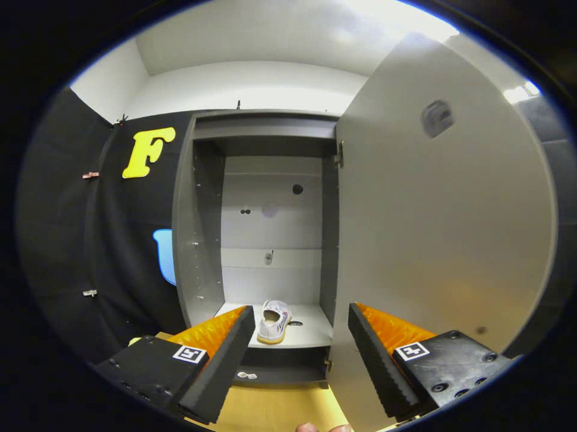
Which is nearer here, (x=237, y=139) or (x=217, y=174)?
(x=237, y=139)

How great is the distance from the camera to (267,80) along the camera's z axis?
0.970 m

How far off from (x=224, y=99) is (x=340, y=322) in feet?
4.167

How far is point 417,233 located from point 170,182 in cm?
91.5

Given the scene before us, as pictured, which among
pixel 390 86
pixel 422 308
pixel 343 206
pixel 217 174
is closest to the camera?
pixel 422 308

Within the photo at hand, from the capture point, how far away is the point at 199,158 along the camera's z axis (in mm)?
452

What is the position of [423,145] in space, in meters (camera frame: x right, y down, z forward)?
(0.138, -0.087, 0.157)

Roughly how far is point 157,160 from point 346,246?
934 mm

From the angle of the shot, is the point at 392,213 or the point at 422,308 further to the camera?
the point at 392,213

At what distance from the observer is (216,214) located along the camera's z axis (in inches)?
23.50

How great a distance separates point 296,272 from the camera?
633 mm

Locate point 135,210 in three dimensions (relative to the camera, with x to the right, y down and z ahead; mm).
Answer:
(-712, -40, 711)

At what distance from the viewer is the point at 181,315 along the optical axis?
2.223 feet

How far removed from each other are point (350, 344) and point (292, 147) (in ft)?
1.895

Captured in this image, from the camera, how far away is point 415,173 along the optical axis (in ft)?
0.581

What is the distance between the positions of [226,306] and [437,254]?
2.099ft

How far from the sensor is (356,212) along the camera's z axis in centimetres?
32.2

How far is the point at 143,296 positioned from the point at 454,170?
1.082 m

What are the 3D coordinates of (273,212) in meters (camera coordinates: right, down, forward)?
(-0.049, -0.015, 0.648)

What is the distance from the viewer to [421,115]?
0.149 m

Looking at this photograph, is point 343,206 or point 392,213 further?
point 343,206

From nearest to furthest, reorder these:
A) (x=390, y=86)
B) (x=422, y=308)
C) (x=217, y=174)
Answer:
1. (x=422, y=308)
2. (x=390, y=86)
3. (x=217, y=174)

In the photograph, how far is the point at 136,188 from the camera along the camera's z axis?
72.5cm
